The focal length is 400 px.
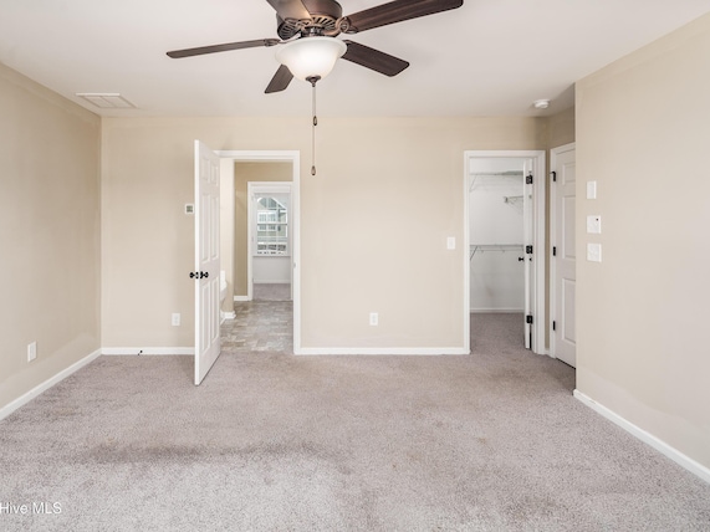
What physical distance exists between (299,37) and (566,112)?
295cm

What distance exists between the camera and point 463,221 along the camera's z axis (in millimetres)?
3898

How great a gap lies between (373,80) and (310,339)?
7.82ft

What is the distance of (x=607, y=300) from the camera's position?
8.66 feet

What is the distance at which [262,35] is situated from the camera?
219 centimetres

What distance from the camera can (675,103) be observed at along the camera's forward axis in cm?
216

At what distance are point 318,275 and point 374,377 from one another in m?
1.14

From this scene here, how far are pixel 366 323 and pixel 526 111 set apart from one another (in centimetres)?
247

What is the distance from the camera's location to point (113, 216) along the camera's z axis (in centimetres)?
379

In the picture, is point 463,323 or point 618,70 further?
point 463,323

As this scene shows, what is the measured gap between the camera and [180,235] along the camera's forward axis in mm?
3825

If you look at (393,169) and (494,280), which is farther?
(494,280)

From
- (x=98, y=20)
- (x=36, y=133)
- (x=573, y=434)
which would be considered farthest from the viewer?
(x=36, y=133)

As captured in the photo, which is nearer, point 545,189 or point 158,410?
point 158,410

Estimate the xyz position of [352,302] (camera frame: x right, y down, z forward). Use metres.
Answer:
(-0.03, 0.36, 3.91)

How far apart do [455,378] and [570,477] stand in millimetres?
1355

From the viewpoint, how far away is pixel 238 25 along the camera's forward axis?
207 cm

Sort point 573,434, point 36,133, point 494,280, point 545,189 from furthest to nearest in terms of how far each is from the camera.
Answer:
point 494,280 → point 545,189 → point 36,133 → point 573,434

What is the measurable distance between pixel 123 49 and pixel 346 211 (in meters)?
2.14

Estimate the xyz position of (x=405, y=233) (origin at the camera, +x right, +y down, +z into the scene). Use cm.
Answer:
(50, -32, 389)

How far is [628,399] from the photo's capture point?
2485 mm

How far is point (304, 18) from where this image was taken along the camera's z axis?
146 cm

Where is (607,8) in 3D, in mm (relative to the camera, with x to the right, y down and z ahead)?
(1237, -1265, 1975)
